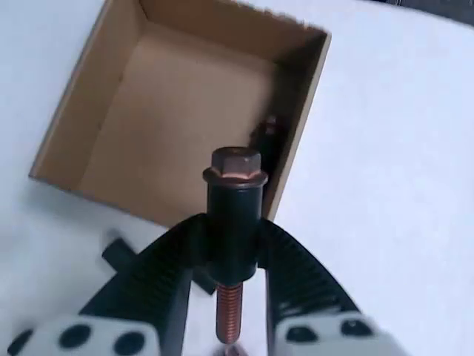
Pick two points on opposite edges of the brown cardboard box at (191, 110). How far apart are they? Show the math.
Physical size: about 15.4 cm
Opposite edges: (73, 71), (296, 145)
Apparent size = sqrt((296 - 73)^2 + (145 - 71)^2) = 235 px
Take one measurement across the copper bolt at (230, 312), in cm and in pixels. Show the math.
Physical size: about 1.1 cm
Opposite edges: (216, 312), (240, 313)
Apparent size = sqrt((240 - 216)^2 + (313 - 312)^2) = 24 px
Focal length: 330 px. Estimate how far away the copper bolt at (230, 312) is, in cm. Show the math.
Depth = focal length * physical size / apparent size = 330 * 1.1 / 24 = 15.1 cm
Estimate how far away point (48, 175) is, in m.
0.22
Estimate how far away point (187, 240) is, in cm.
12.0
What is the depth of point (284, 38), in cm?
24.7
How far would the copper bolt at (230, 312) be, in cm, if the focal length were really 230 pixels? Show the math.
Depth = focal length * physical size / apparent size = 230 * 1.1 / 24 = 10.5 cm
